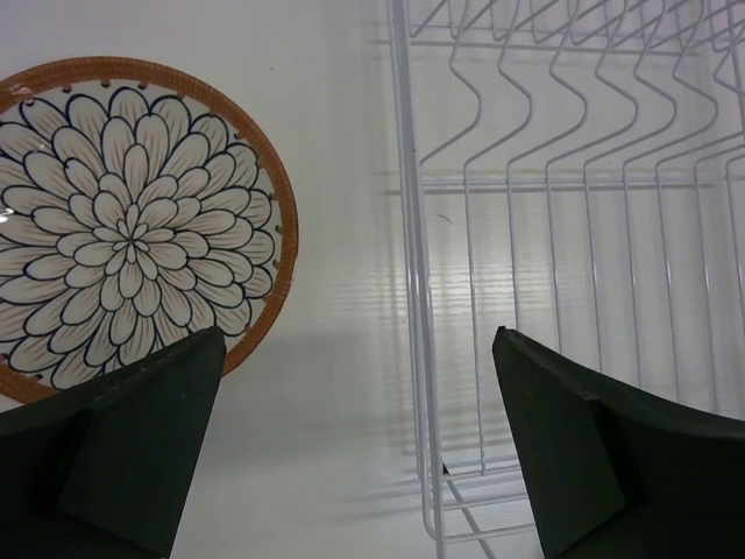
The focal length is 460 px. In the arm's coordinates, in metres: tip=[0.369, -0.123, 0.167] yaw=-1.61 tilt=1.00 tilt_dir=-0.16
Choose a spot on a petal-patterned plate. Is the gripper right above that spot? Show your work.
Petal-patterned plate: pixel (148, 218)
Spot straight below the gripper: (323, 336)
Gap right in the image ≈ -0.110 m
Gap up in the image ≈ 0.075 m
Image right, in the arm's axes = (cos(yaw), sin(yaw)) = (cos(-1.61), sin(-1.61)) = (-0.039, -0.999)
Image up, in the arm's axes = (-sin(yaw), cos(yaw)) = (0.999, -0.039)
Move = gap right * image right + gap up * image up = -0.110 * (-0.039, -0.999) + 0.075 * (0.999, -0.039) = (0.079, 0.107) m
New position = tip + move = (0.369, -0.123) + (0.079, 0.107) = (0.448, -0.016) m
Distance to move = sqrt(0.079^2 + 0.107^2) = 0.133 m
Lined up (within 0.02 m)? 0.133 >= 0.02, so no
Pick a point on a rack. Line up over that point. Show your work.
Rack: pixel (609, 174)
Spot straight below the gripper: (323, 336)
Gap right in the image ≈ 0.216 m
Gap up in the image ≈ 0.121 m
Image right, in the arm's axes = (cos(yaw), sin(yaw)) = (cos(-1.61), sin(-1.61)) = (-0.039, -0.999)
Image up, in the arm's axes = (-sin(yaw), cos(yaw)) = (0.999, -0.039)
Move = gap right * image right + gap up * image up = 0.216 * (-0.039, -0.999) + 0.121 * (0.999, -0.039) = (0.112, -0.221) m
New position = tip + move = (0.369, -0.123) + (0.112, -0.221) = (0.481, -0.344) m
Distance to move = sqrt(0.112^2 + (-0.221)^2) = 0.248 m
Lined up before the move (within 0.02 m)? 0.248 >= 0.02, so no
